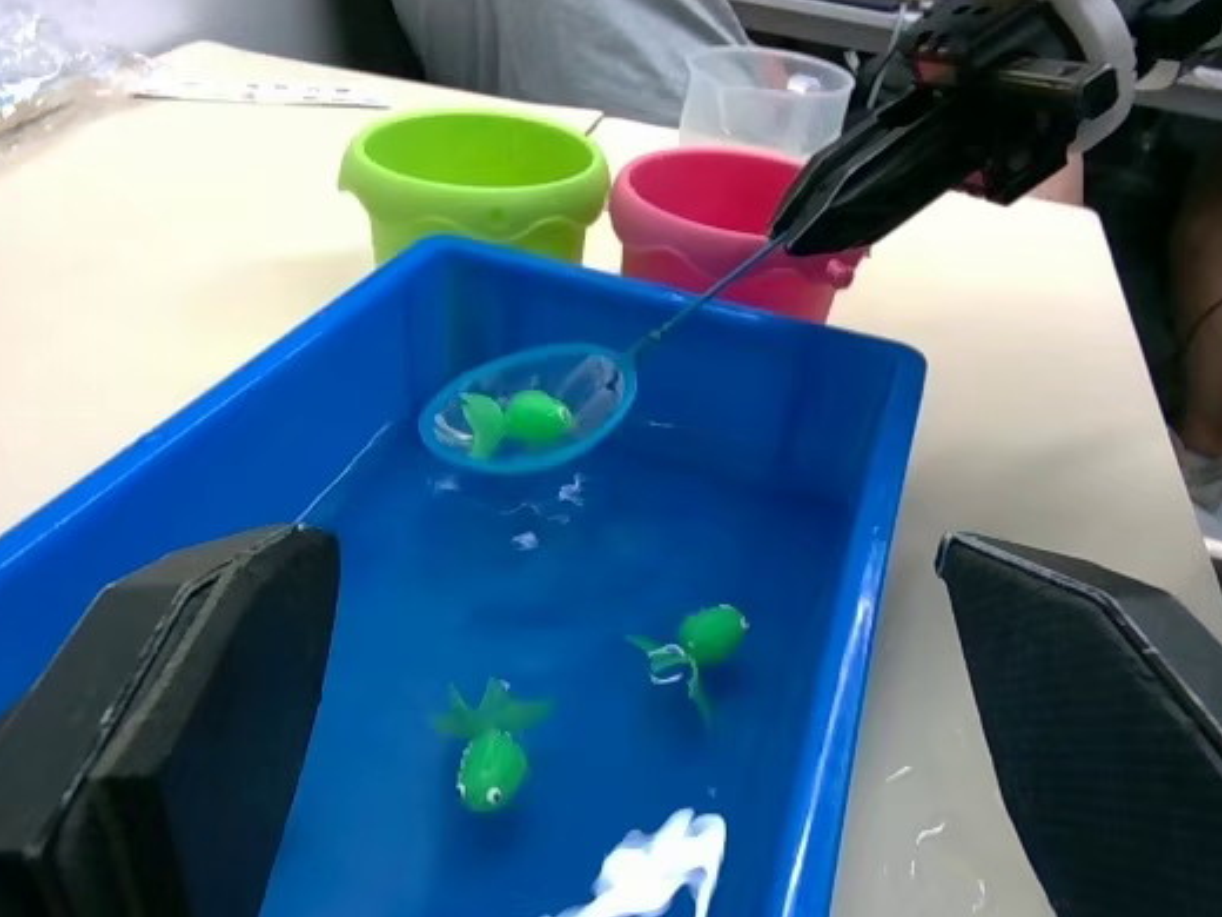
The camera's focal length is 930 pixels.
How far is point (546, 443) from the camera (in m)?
0.318
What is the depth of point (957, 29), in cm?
26.0
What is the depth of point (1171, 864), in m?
0.065
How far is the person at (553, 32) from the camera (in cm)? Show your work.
Real size ≈ 33.3 cm
Endpoints: (405, 32), (746, 32)
Size in the image = 746 - 405 = 341 px
Distance = focal length · real size / size in the image = 930 · 33.3 / 341 = 90.8 cm
